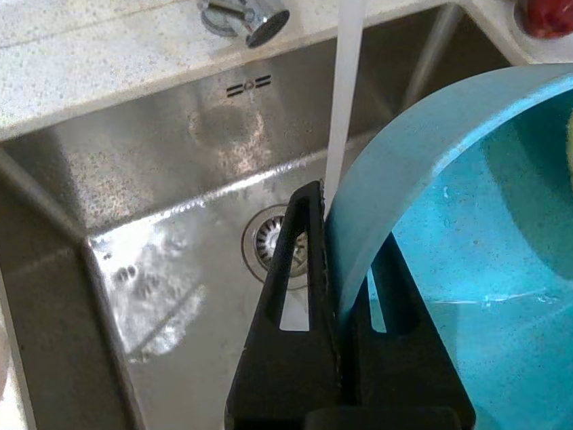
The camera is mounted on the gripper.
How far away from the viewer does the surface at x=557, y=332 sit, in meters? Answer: 0.151
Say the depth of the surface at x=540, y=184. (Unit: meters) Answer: 0.145
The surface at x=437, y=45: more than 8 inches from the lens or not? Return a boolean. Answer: True
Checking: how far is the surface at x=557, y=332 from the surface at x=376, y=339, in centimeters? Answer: 10.3
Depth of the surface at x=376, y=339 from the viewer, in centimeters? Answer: 8.4
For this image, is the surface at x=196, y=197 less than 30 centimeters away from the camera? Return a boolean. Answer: False
